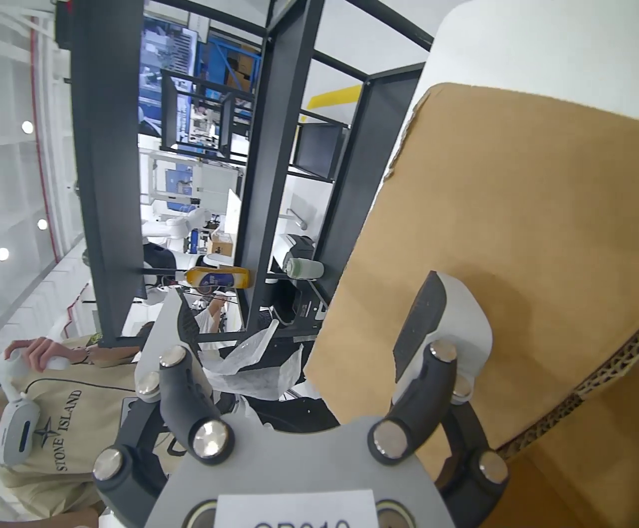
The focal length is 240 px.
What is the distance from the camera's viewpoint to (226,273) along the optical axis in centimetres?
72.5

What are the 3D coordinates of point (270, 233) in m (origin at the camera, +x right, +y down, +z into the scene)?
(-0.085, -0.080, 0.582)

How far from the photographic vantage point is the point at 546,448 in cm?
20.4

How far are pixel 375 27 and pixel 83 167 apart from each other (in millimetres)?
1788

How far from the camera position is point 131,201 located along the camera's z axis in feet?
2.048

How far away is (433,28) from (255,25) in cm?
90.2

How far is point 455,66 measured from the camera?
0.302 meters

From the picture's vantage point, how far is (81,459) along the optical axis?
54.2 centimetres

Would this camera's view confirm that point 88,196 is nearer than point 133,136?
Yes

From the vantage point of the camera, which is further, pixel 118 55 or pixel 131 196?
pixel 131 196

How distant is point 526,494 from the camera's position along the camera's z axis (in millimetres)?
197

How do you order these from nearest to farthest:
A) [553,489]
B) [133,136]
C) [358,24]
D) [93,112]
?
[553,489] < [93,112] < [133,136] < [358,24]

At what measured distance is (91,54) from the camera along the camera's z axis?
0.333 metres

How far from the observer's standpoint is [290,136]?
0.477m

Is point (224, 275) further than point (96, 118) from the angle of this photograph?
Yes

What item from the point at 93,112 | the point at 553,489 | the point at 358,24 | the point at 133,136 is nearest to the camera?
the point at 553,489

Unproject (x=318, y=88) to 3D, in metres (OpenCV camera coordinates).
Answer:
(0.116, -1.539, 1.999)

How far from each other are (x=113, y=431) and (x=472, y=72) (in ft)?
3.264

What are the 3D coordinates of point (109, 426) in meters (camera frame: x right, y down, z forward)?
(-0.486, 0.389, 0.605)

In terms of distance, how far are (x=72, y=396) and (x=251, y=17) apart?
4302 millimetres

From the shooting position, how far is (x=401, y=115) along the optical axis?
677 mm

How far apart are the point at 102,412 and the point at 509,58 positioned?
39.94 inches

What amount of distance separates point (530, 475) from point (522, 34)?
0.450 metres
